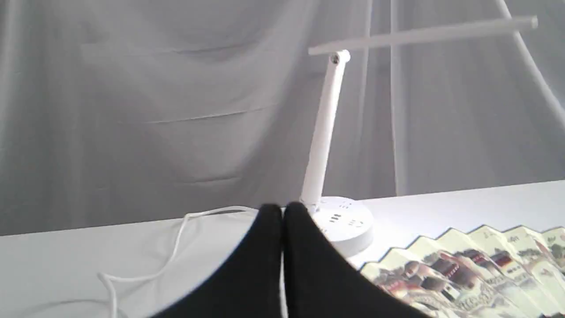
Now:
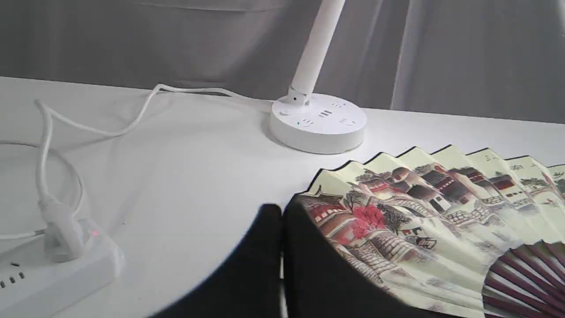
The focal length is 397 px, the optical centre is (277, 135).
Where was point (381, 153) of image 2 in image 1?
[391, 248]
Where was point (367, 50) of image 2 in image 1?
[361, 126]
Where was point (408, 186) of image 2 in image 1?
[421, 279]
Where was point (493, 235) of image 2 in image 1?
[500, 316]
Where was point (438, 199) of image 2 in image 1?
[448, 289]
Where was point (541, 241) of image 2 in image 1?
[541, 315]
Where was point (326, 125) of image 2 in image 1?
[338, 230]
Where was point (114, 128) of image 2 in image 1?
[156, 266]
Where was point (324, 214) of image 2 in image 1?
out of view
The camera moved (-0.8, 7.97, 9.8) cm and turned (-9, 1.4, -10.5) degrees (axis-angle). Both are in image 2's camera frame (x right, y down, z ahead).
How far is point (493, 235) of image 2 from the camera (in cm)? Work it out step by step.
Same point in image 1: (500, 316)
Lens distortion: small
Corrected for the turn = (500, 316) rotated by (9, -1.4, 10.5) degrees = (446, 277)
Parallax in x = 446 - 493 = -47 px
Pixels from centre = 446 - 277 = 169 px
Depth = (focal length * move right - pixels from centre * move ahead) / parallax = (397 * (-0.8) - 169 * 9.8) / (-47) = (-317.6 - 1656.2) / (-47) = -1973.8 / (-47) = 42.0 cm
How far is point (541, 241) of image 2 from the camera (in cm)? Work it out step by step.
Same point in image 1: (541, 315)
Lens distortion: small
Corrected for the turn = (541, 315) rotated by (9, -1.4, 10.5) degrees = (483, 282)
Parallax in x = 483 - 541 = -58 px
Pixels from centre = 483 - 277 = 206 px
Depth = (focal length * move right - pixels from centre * move ahead) / parallax = (397 * (-0.8) - 206 * 9.8) / (-58) = (-317.6 - 2018.8) / (-58) = -2336.4 / (-58) = 40.3 cm
